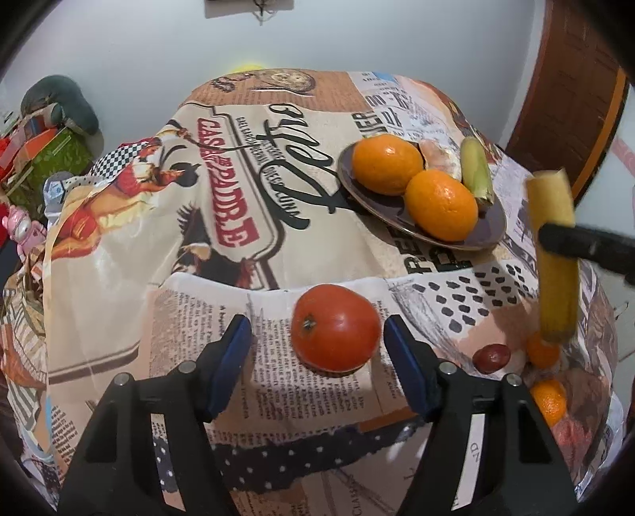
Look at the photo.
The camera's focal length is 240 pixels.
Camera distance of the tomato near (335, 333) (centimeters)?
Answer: Approximately 11.0 centimetres.
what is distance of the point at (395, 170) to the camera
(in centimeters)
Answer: Approximately 18.8 centimetres.
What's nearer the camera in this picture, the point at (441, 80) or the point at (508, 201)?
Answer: The point at (508, 201).
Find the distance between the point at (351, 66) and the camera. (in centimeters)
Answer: Approximately 100.2 centimetres.
